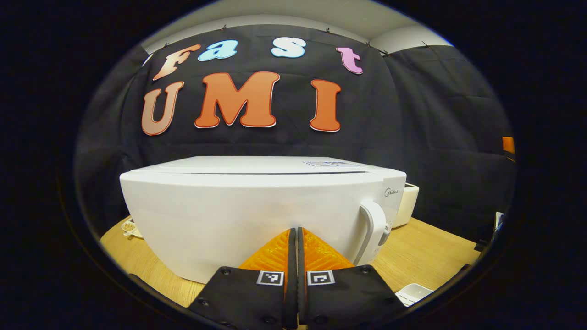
Taking the closed microwave at x=257, y=216 as the reference, point x=296, y=62 is farther away by four hundred twenty-two millimetres.
Measured in 3D, the distance from the closed microwave at x=257, y=216 to point x=204, y=260 is one hundred seven millimetres.
Looking at point x=168, y=178 and point x=390, y=130, the one further back is point x=390, y=130.
As the crow flies, point x=296, y=62 to point x=291, y=219 is seven hundred sixty-one millimetres.
The distance between the lens and point x=291, y=219 is one hundred thirty millimetres.
